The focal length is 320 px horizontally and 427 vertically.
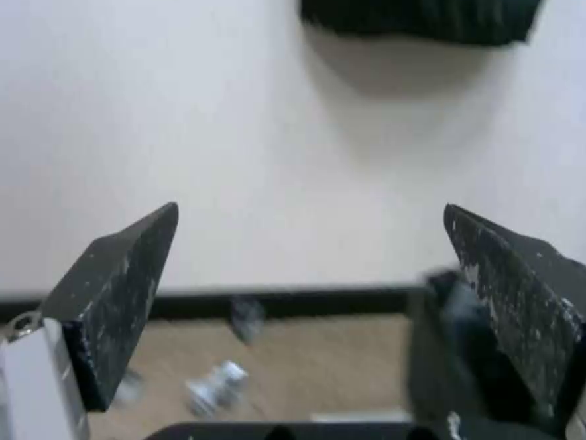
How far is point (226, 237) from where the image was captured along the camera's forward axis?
22.22 inches

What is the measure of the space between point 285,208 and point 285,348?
7.69 inches

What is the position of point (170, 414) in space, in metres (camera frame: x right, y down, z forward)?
(-0.193, 0.228, 0.499)

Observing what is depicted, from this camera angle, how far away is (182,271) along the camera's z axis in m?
0.582

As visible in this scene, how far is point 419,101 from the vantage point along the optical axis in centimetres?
50.2

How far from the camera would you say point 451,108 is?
20.06 inches

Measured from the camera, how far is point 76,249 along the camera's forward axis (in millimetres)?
542

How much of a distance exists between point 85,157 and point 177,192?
14.2 centimetres

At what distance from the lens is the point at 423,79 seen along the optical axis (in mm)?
489

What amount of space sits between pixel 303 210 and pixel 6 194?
47.9cm

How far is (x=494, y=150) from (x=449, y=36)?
8.36 inches

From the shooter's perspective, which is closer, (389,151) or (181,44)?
(181,44)

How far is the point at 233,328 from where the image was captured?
24.33 inches

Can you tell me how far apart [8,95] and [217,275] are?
36.9 cm

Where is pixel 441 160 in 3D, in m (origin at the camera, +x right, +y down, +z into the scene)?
(0.246, -0.074, 0.543)

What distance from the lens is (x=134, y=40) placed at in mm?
431

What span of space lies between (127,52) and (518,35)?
0.523 m

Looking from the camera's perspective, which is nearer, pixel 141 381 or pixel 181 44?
pixel 181 44

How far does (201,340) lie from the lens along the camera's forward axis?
0.598 metres

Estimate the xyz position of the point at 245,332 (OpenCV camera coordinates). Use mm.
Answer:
(-90, 159, 606)

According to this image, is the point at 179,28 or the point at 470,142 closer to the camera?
the point at 179,28
